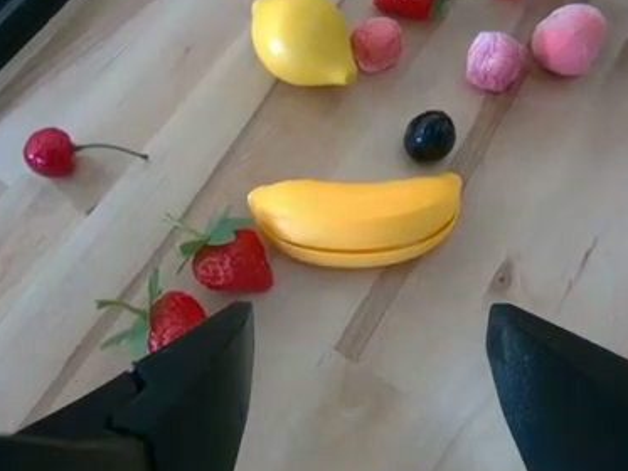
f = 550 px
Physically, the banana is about 8.7 cm in length.
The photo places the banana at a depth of 22.5 cm.
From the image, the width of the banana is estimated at 3.5 cm.
